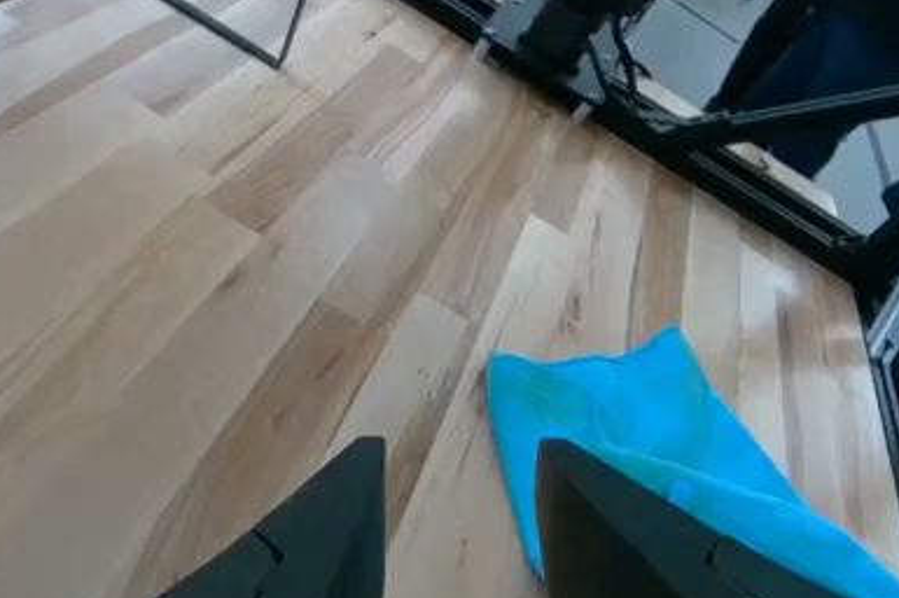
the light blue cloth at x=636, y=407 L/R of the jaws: right
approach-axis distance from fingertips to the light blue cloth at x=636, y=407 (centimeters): 30.7
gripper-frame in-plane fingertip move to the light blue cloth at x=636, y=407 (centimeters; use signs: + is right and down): 12.4, 13.0
